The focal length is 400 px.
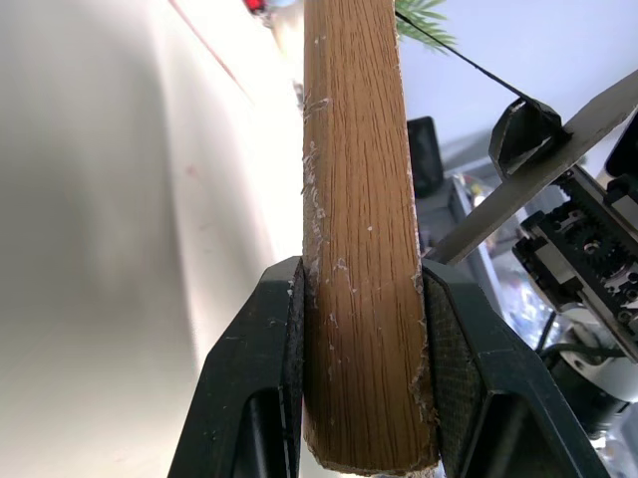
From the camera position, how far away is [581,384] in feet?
0.95

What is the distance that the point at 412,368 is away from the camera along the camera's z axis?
8.1 cm

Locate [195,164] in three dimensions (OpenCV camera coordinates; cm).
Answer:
(-6.9, -4.3, 22.1)

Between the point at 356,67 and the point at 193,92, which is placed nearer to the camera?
the point at 356,67

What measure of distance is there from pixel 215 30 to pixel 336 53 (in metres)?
0.28

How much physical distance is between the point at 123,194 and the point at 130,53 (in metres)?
0.09

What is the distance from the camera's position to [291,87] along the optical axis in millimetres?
683

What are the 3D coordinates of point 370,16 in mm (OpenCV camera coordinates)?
(16, -70, 121)

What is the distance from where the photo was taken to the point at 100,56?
166 mm

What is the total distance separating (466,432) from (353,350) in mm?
27

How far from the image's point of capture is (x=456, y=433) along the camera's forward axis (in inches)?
2.67

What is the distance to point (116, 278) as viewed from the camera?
0.14 m

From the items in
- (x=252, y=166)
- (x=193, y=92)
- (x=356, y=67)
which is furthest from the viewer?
(x=252, y=166)

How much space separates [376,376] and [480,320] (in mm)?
24

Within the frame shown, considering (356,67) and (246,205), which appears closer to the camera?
(356,67)

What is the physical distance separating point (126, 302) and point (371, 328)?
0.10m

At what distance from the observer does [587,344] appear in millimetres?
284

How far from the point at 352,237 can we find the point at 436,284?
21 millimetres

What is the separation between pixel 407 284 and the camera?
88 mm

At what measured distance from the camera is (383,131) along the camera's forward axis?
0.343 ft

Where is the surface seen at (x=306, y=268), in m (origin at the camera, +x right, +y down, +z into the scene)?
(-0.003, 0.007, 0.096)

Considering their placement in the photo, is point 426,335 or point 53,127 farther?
point 53,127

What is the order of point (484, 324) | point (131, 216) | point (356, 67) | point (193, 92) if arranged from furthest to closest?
point (193, 92)
point (131, 216)
point (356, 67)
point (484, 324)
